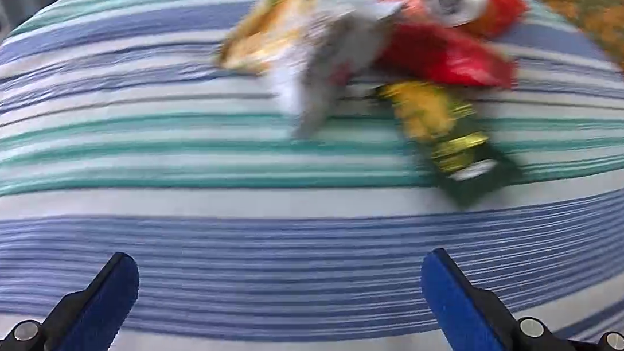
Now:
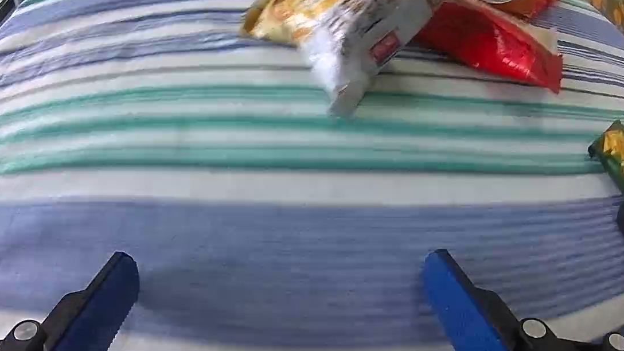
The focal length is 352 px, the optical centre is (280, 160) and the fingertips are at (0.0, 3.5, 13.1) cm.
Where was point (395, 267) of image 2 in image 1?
[354, 269]
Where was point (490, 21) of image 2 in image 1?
[446, 43]
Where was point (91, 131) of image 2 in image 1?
[83, 156]
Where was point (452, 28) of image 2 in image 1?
[411, 51]
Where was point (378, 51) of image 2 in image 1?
[338, 78]
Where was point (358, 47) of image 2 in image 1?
[318, 76]
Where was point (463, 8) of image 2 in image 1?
[419, 33]
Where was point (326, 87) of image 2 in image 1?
[288, 114]
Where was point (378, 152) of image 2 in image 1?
[339, 170]
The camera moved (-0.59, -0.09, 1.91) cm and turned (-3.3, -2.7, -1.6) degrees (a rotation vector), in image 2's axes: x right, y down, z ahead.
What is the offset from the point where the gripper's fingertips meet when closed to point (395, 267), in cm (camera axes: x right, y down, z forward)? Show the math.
In image 1: (354, 269)
Lens distortion: too large to triangulate
Depth by eye ≈ 11.5 cm
Right of the camera ≈ 4.0 cm
Down from the camera ≈ 3.7 cm
From the fingertips = (right, down, depth) − fingertips = (4.0, 3.7, 11.5) − (0.0, 3.5, 13.1) = (4.0, 0.2, -1.6) cm
Would closing now pinch that exact spot? maybe
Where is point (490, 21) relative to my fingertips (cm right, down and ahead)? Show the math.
In image 1: (446, 43)
Lens distortion: too large to triangulate
Depth by eye ≈ 15.1 cm
Right of the camera ≈ 11.1 cm
Down from the camera ≈ -7.4 cm
From the fingertips = (right, down, depth) − fingertips = (11.1, -7.4, 15.1) − (0.0, 3.5, 13.1) = (11.1, -10.9, 2.0) cm
Would closing now pinch that exact spot? no
